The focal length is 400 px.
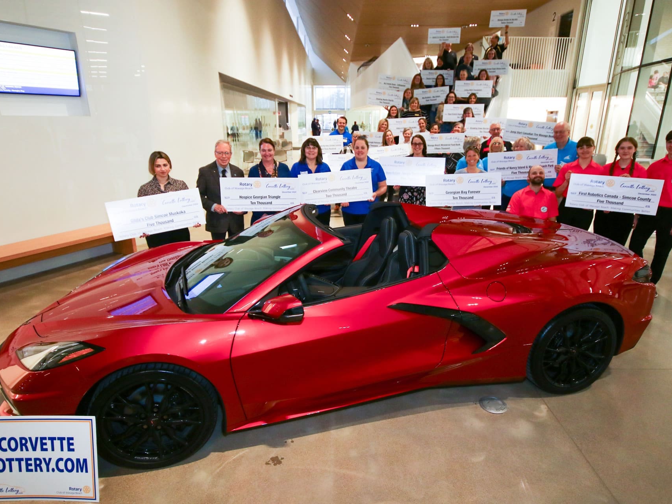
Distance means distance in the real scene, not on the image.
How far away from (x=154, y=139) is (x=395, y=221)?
5.29 metres

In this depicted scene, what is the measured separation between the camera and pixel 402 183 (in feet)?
17.3

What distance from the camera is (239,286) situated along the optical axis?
7.60 ft

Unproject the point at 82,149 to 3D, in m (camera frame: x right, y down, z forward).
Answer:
(-3.55, -1.44, 5.71)

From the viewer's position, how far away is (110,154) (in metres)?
6.06

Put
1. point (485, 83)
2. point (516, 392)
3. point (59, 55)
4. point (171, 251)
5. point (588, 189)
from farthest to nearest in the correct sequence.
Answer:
point (485, 83) > point (59, 55) > point (588, 189) > point (171, 251) > point (516, 392)

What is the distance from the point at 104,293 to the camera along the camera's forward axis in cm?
255

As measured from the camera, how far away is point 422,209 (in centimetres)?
323

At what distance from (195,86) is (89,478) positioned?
25.5ft

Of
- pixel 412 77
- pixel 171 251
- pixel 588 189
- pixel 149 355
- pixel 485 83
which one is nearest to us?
pixel 149 355

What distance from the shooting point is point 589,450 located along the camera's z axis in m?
2.33

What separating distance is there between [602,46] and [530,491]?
1464 cm

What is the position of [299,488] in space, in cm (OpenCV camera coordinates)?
(-19, 124, 211)

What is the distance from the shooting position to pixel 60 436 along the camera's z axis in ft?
6.13

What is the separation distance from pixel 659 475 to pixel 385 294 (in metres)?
1.78

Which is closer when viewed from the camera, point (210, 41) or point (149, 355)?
point (149, 355)

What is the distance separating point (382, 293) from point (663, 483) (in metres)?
1.79

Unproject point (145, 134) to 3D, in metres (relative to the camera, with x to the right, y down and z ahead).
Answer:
(-3.04, -1.88, 6.51)

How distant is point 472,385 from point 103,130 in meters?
5.97

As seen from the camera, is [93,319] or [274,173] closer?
[93,319]

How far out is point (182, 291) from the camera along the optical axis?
2428 mm

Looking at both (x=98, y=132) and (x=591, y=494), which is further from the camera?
(x=98, y=132)

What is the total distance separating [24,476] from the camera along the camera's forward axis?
1927mm
